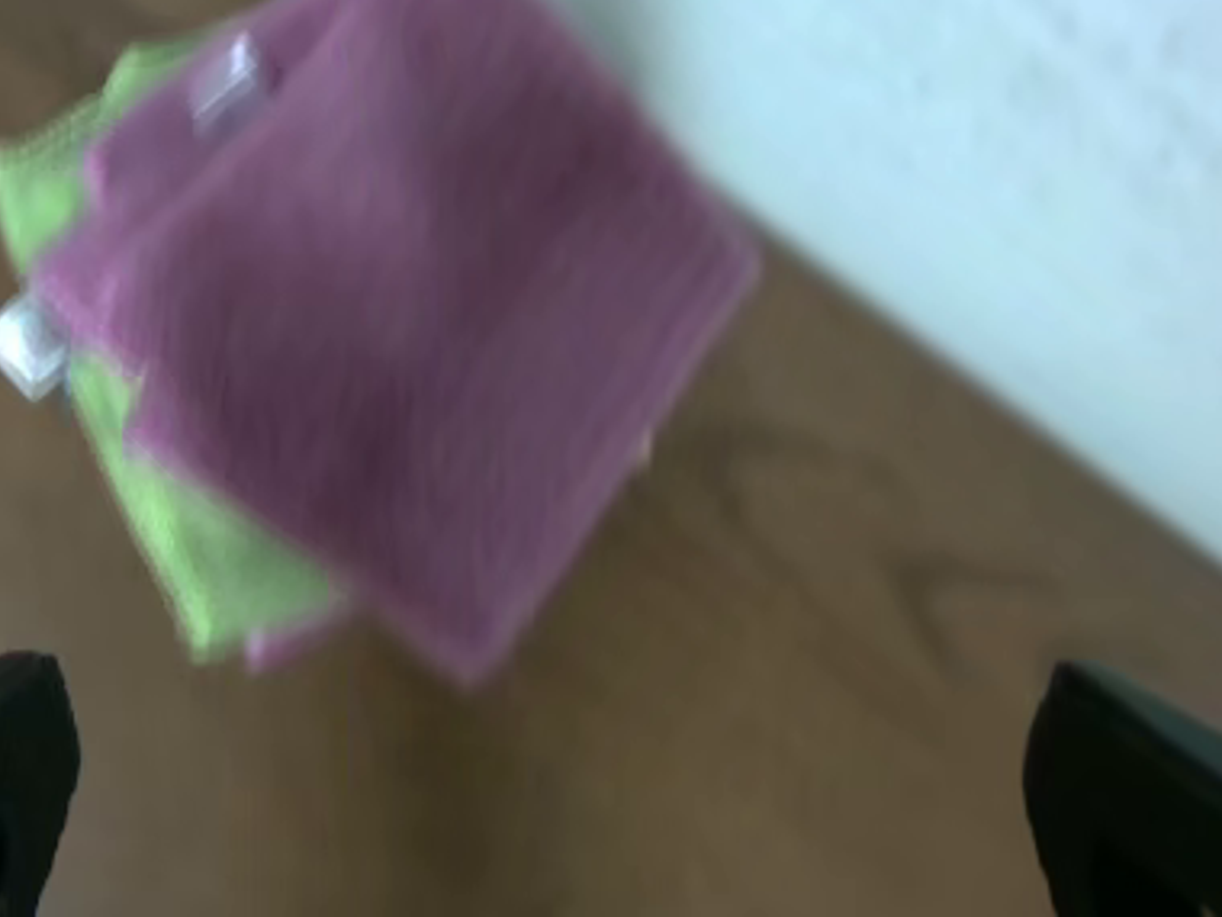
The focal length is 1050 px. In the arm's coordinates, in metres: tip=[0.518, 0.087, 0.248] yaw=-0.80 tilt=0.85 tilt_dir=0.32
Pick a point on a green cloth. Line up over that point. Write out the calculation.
Green cloth: pixel (204, 551)
Going straight down, the gripper lands at: (152, 660)
Gap right in the image ≈ 0.002 m
Gap up in the image ≈ 0.028 m
Image right, in the arm's axes = (cos(yaw), sin(yaw)) = (cos(-0.80), sin(-0.80)) = (0.697, -0.717)
Image up, in the arm's axes = (-sin(yaw), cos(yaw)) = (0.717, 0.697)
Move = gap right * image right + gap up * image up = 0.002 * (0.697, -0.717) + 0.028 * (0.717, 0.697) = (0.021, 0.018) m
Target = tip + move = (0.518, 0.087) + (0.021, 0.018) = (0.539, 0.105) m
Distance to move = sqrt(0.021^2 + 0.018^2) = 0.028 m
Lined up before moving (within 0.02 m)? 0.028 >= 0.02, so no
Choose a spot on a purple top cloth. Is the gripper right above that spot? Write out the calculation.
Purple top cloth: pixel (390, 294)
Going straight down, the gripper lands at: (152, 660)
Gap right in the image ≈ 0.031 m
Gap up in the image ≈ 0.087 m
Image right, in the arm's axes = (cos(yaw), sin(yaw)) = (cos(-0.80), sin(-0.80)) = (0.697, -0.717)
Image up, in the arm's axes = (-sin(yaw), cos(yaw)) = (0.717, 0.697)
Move = gap right * image right + gap up * image up = 0.031 * (0.697, -0.717) + 0.087 * (0.717, 0.697) = (0.084, 0.038) m
Target = tip + move = (0.518, 0.087) + (0.084, 0.038) = (0.602, 0.125) m
Distance to move = sqrt(0.084^2 + 0.038^2) = 0.092 m
Lined up (within 0.02 m)? 0.092 >= 0.02, so no
